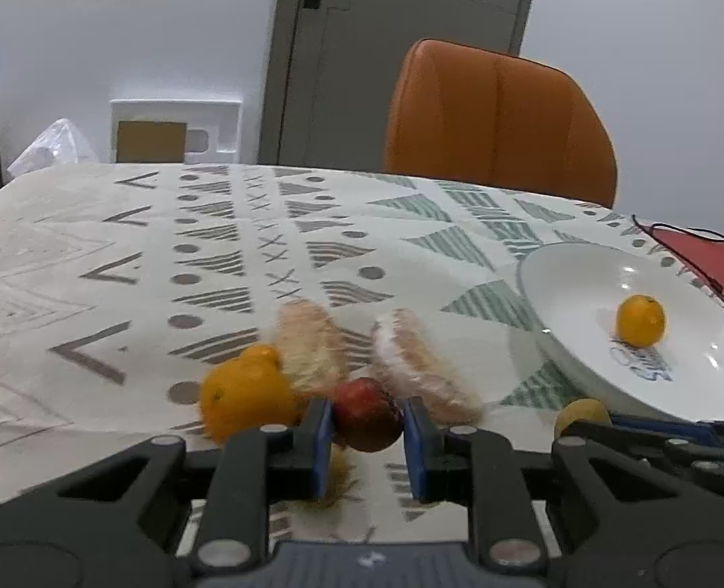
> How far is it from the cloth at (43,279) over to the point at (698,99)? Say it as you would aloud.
One hundred twenty-three centimetres.
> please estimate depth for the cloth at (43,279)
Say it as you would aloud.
Twenty-seven centimetres.
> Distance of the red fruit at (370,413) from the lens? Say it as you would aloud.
Thirteen centimetres.
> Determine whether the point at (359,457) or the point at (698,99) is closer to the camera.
The point at (359,457).
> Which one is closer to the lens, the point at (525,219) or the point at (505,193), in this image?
The point at (525,219).
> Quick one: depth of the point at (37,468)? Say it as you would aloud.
Seventeen centimetres.
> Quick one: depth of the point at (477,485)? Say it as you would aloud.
Eight centimetres.
